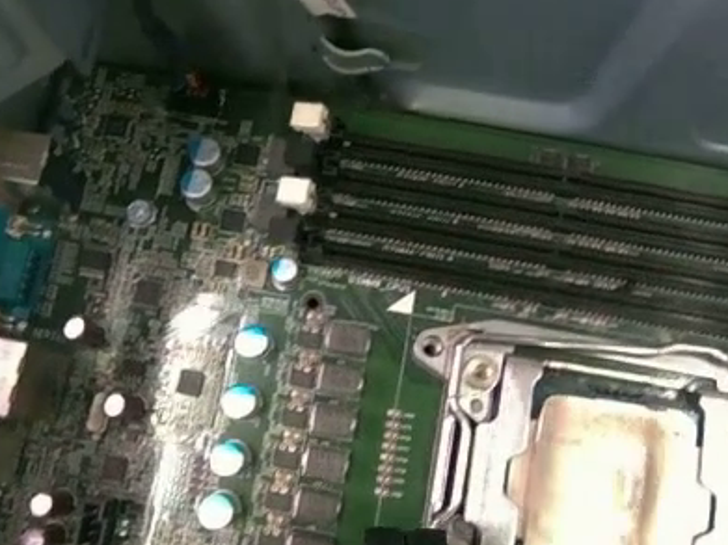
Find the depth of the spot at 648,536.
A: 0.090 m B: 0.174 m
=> B: 0.174 m
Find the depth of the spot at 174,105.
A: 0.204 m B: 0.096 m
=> A: 0.204 m
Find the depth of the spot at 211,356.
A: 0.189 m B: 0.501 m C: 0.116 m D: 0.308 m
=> A: 0.189 m
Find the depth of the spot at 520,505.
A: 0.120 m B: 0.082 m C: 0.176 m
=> C: 0.176 m
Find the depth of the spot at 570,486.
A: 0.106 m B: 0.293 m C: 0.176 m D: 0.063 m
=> C: 0.176 m
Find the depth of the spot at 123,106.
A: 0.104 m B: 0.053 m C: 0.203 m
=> C: 0.203 m
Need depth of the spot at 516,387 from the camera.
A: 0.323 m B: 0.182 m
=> B: 0.182 m
